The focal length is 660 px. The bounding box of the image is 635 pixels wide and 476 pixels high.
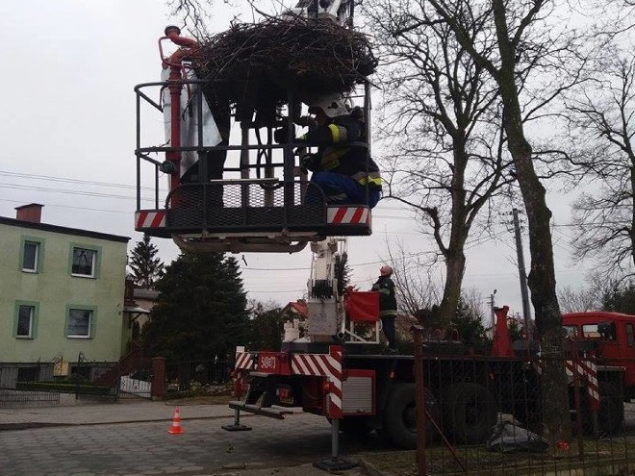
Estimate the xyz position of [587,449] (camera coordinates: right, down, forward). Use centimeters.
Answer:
(345, 271, 865)

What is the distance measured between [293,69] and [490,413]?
19.5 feet

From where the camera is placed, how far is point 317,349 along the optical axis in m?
9.84

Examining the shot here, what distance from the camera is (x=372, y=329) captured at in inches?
420

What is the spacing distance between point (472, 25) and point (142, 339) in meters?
21.9

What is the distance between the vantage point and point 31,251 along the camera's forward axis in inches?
1103

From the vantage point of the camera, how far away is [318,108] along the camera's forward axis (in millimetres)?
8405

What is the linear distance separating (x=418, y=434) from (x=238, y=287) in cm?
2326

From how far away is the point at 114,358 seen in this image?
30.9 metres

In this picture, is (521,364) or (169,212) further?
(521,364)

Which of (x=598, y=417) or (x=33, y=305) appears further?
(x=33, y=305)

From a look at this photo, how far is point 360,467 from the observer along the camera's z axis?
28.2 feet

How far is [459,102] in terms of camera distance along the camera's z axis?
758 inches

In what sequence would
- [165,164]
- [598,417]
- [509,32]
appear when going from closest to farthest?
[165,164], [598,417], [509,32]

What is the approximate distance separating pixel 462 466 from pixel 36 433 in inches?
362

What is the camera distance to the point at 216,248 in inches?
332

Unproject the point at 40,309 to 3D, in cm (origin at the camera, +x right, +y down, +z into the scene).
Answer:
(-1182, 304, 2781)

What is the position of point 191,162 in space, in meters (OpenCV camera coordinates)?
(-1.53, -0.92, 8.01)

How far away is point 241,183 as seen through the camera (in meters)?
7.72

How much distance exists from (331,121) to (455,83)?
11818 mm

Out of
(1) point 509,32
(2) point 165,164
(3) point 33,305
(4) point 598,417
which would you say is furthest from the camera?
(3) point 33,305

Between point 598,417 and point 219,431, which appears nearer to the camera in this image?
point 598,417

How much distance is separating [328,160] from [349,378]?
3.38 meters
